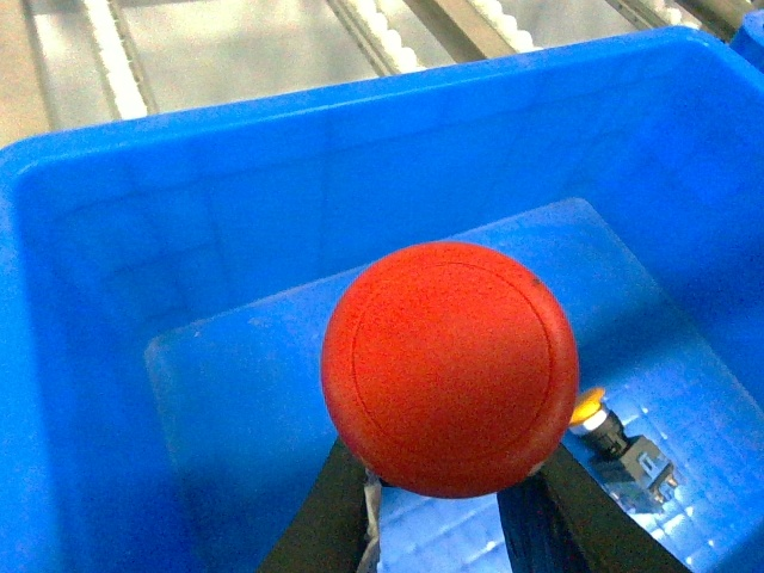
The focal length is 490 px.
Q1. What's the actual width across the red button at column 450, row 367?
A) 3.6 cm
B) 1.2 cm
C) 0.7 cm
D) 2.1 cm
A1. A

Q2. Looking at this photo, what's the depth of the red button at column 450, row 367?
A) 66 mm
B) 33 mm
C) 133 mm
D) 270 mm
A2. A

